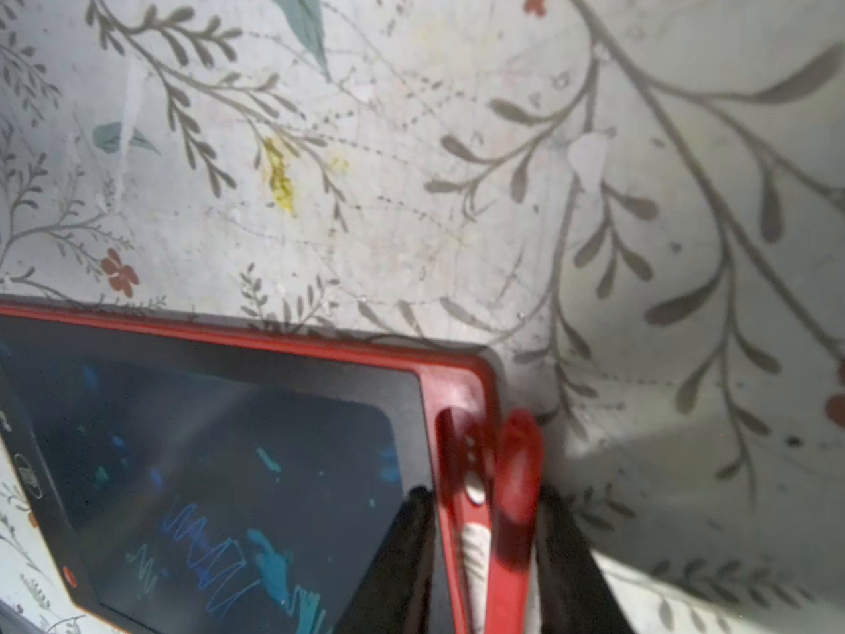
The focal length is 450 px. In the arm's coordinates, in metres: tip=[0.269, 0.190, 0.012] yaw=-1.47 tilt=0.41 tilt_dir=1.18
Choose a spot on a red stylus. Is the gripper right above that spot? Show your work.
Red stylus: at (517, 469)
Spot straight below the gripper: (490, 513)
Error right in the picture: about 0.007 m
Error up in the picture: about 0.016 m
Picture right, in the arm's axes = (cos(yaw), sin(yaw)) = (cos(-1.47), sin(-1.47)) = (0.101, -0.995)
Picture up, in the arm's axes = (-sin(yaw), cos(yaw)) = (0.995, 0.101)
Move = error right * picture right + error up * picture up = 0.007 * (0.101, -0.995) + 0.016 * (0.995, 0.101) = (0.017, -0.005) m
Target = tip + move = (0.269, 0.190) + (0.017, -0.005) = (0.286, 0.185) m
Length of the move = sqrt(0.017^2 + (-0.005)^2) = 0.018 m
Lined up (within 0.02 m)? 0.018 < 0.02, so yes
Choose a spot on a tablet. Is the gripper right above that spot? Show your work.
Tablet: at (221, 458)
Spot straight below the gripper: (490, 513)
Error right in the picture: about -0.083 m
Error up in the picture: about -0.012 m (as if seen from straight overhead; perspective puts the point's pixel above the landing spot)
Picture right, in the arm's axes = (cos(yaw), sin(yaw)) = (cos(-1.47), sin(-1.47)) = (0.101, -0.995)
Picture up, in the arm's axes = (-sin(yaw), cos(yaw)) = (0.995, 0.101)
Move = error right * picture right + error up * picture up = -0.083 * (0.101, -0.995) + (-0.012) * (0.995, 0.101) = (-0.020, 0.081) m
Target = tip + move = (0.269, 0.190) + (-0.020, 0.081) = (0.249, 0.271) m
Length of the move = sqrt((-0.020)^2 + 0.081^2) = 0.083 m
Lined up (within 0.02 m)? 0.083 >= 0.02, so no
